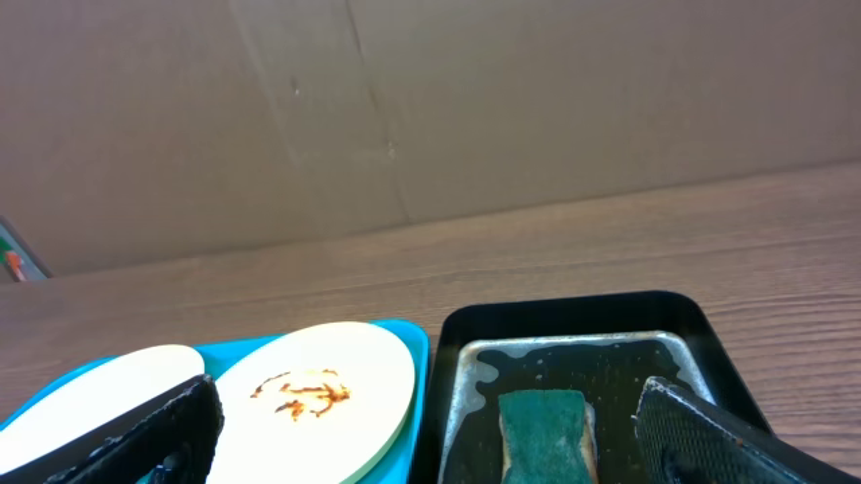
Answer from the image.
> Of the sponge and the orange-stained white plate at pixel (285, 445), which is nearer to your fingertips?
The sponge
